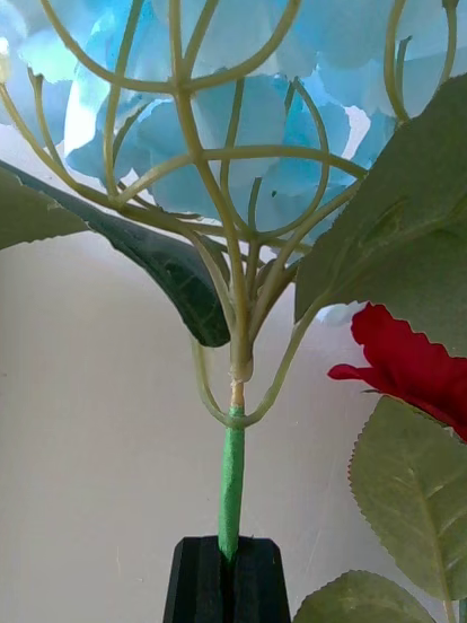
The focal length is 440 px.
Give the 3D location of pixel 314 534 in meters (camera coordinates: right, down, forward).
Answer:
(0.034, 0.094, 0.182)

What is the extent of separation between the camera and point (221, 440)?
188 millimetres

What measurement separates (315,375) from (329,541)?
70 millimetres

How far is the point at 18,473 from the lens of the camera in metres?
0.189

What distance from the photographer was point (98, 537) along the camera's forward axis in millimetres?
185

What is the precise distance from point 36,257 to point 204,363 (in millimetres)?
90

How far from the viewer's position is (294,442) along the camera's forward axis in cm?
18.6

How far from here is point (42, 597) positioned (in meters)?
0.183

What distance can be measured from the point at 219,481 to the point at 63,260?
119 millimetres

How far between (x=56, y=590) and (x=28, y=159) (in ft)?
0.628

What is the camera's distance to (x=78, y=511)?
0.187 meters

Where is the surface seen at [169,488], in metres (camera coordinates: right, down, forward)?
(-0.027, 0.076, 0.186)

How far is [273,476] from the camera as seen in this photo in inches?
7.29

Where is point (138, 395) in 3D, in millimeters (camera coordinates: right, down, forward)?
(-41, 37, 191)

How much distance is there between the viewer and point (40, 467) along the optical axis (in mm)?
189

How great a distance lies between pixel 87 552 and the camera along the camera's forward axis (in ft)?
0.606

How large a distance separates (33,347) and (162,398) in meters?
0.063

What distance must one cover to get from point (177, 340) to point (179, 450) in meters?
0.048
